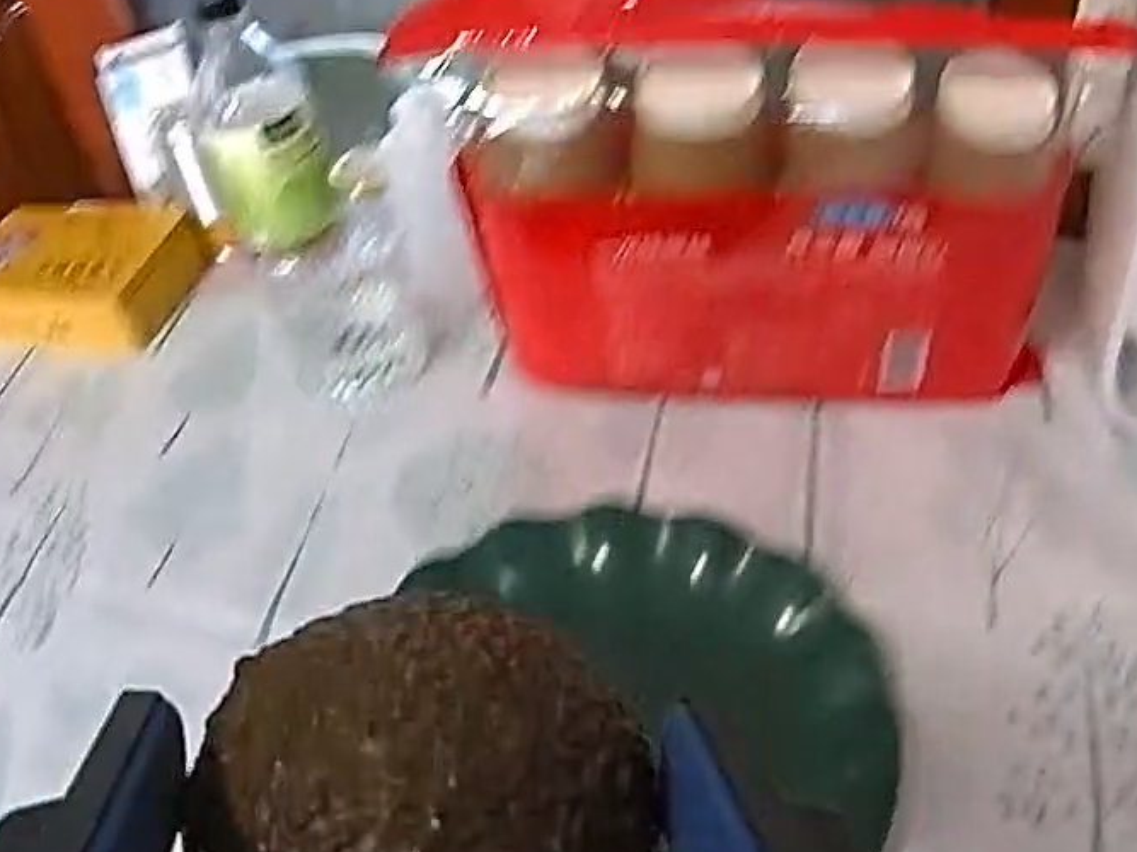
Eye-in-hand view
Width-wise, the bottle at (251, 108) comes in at 0.08 m.
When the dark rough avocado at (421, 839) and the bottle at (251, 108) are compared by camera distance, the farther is the bottle.
